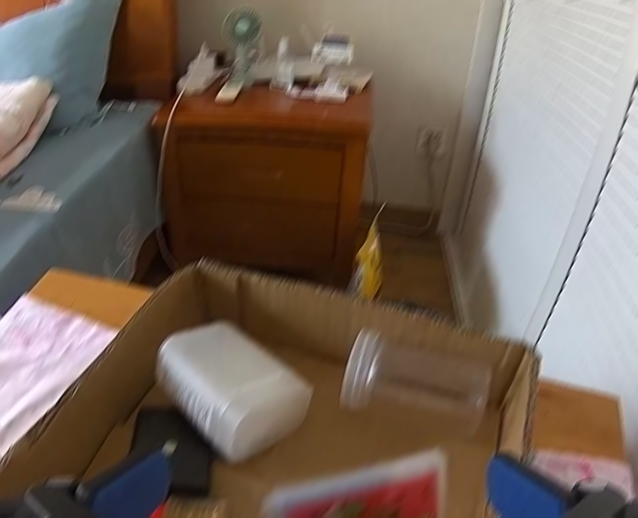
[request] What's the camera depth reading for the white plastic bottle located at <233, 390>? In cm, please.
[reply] 27.0 cm
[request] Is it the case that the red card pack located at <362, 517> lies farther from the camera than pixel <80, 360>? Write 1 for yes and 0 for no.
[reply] 0
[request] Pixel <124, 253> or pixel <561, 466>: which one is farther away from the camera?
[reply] Pixel <124, 253>
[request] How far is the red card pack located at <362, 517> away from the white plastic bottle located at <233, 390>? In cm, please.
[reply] 10.2 cm
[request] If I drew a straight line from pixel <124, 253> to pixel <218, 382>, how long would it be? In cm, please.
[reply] 79.7 cm
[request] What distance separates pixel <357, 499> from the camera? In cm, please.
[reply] 21.3 cm
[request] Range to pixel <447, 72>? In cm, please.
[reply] 129.9 cm
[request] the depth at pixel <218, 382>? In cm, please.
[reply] 27.6 cm
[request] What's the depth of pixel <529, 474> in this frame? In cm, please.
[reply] 10.0 cm
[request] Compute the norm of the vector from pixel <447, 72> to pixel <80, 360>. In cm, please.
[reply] 124.4 cm
